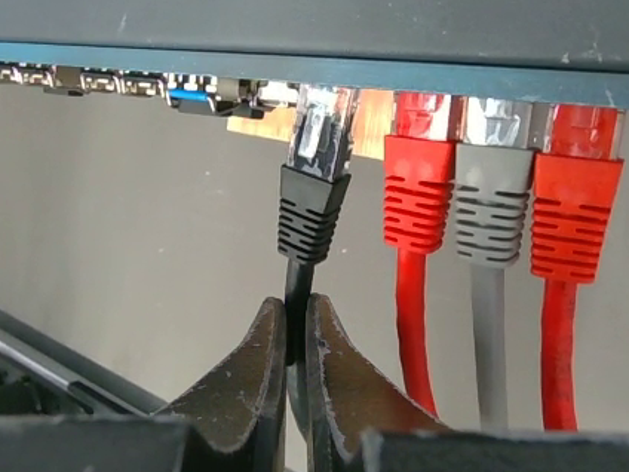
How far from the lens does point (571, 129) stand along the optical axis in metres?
0.097

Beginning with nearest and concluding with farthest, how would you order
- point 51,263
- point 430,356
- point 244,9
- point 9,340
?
point 244,9
point 430,356
point 51,263
point 9,340

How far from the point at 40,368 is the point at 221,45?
640 millimetres

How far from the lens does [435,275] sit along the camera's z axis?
1.336 feet

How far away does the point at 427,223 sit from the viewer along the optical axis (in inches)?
4.47

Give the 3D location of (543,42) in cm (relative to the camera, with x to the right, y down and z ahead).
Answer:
(3.4, -2.9, 8.6)

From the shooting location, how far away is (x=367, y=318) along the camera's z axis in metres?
0.440

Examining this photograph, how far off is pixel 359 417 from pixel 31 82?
13.8cm

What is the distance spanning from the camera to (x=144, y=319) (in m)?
0.570

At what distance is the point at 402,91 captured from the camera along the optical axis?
10.2 cm

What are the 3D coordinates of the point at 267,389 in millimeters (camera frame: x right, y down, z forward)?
(-7, 23, 86)

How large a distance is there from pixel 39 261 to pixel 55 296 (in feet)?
0.150

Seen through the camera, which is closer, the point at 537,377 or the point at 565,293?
the point at 565,293

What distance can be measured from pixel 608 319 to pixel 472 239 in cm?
29.0

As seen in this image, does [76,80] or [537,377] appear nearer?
[76,80]

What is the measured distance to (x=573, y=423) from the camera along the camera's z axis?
11.7 cm

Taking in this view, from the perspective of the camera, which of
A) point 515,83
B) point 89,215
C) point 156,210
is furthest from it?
point 89,215

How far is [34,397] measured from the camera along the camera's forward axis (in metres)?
0.651

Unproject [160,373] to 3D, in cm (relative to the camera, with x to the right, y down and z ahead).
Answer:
(-14.9, 13.3, 56.4)

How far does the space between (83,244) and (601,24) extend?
0.598 meters

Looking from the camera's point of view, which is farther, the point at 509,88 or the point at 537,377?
the point at 537,377

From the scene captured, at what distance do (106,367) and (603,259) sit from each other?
48.4 centimetres

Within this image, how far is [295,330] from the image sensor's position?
0.114 metres
